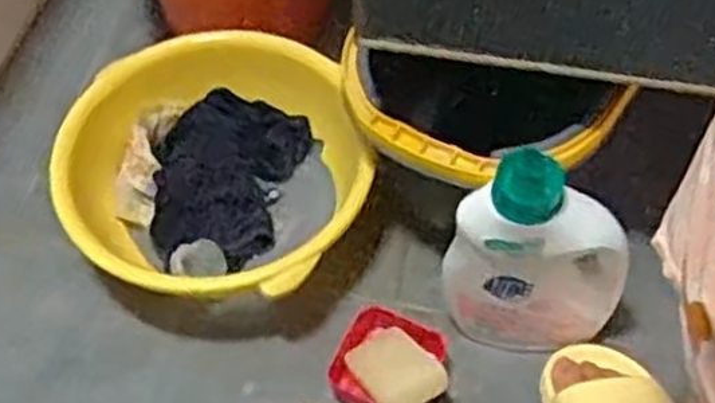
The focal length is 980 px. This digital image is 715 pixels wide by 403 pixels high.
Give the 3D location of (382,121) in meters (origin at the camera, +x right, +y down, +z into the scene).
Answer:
(0.021, -0.068, 0.822)

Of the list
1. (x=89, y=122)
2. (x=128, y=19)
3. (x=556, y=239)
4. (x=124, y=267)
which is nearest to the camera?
(x=556, y=239)

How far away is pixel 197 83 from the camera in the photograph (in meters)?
0.994

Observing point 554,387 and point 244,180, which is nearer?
point 554,387

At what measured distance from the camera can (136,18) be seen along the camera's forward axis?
1.122 meters

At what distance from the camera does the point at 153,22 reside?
1.122 metres

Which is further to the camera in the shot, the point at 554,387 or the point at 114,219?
the point at 114,219

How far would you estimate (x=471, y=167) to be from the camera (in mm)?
801

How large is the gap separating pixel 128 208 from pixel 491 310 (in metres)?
0.366

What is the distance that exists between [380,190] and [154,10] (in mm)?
355

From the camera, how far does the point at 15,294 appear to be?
37.05 inches

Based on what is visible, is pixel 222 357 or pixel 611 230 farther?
pixel 222 357

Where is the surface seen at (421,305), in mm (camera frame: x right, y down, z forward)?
(61, 98, 930)

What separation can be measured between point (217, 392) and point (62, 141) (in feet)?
0.921

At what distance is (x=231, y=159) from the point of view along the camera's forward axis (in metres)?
0.991

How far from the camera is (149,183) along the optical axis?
96.7 centimetres

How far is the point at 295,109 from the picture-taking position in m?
0.998

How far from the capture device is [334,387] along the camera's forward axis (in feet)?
2.868

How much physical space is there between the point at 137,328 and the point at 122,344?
0.020 m

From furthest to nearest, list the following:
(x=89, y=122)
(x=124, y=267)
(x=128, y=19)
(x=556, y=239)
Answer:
(x=128, y=19) → (x=89, y=122) → (x=124, y=267) → (x=556, y=239)

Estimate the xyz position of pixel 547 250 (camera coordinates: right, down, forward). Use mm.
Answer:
(149, 38, 766)

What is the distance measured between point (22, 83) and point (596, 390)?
69.9cm

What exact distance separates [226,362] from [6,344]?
20.7cm
